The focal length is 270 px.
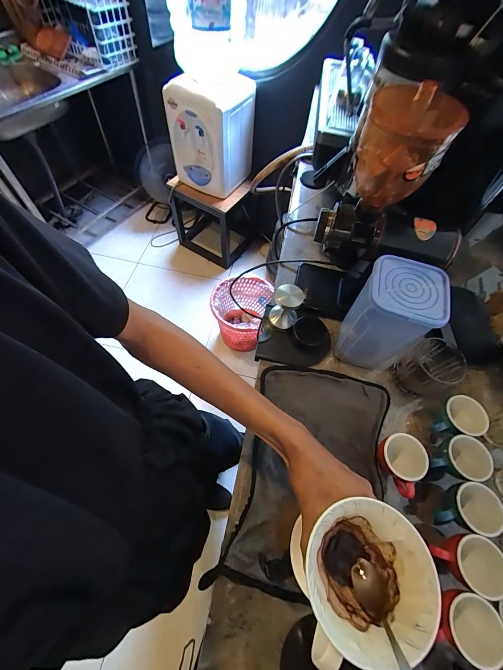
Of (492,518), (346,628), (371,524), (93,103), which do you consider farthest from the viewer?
(93,103)

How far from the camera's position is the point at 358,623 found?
0.785 ft

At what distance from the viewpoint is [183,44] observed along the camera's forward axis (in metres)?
0.977

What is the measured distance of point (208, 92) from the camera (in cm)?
108.9

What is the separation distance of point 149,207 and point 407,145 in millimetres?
2056

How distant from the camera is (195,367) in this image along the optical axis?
0.338 m

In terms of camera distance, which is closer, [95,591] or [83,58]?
[95,591]

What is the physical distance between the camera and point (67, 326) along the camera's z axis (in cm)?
23.9

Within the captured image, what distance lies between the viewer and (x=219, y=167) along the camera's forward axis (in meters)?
1.332

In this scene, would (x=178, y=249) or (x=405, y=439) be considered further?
(x=178, y=249)

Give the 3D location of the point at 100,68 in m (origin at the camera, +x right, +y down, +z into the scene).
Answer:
(-0.708, -1.255, 1.287)

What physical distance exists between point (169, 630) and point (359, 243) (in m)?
1.354

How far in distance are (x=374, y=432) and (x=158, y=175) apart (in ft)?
5.868

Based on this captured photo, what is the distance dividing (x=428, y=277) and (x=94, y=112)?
6.972 feet

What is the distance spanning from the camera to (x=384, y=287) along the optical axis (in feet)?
1.260

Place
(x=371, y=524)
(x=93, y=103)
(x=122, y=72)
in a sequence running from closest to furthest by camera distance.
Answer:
(x=371, y=524) → (x=122, y=72) → (x=93, y=103)

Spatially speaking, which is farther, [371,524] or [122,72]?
[122,72]

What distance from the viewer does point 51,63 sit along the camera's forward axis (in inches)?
48.68

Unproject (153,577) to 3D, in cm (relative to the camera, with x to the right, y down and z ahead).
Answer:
(-11.3, 27.8, 31.4)

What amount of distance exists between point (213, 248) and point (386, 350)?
1.628m

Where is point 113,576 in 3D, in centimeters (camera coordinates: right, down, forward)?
(-13.4, 23.4, 26.5)

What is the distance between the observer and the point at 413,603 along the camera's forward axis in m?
0.238

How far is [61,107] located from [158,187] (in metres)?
0.529
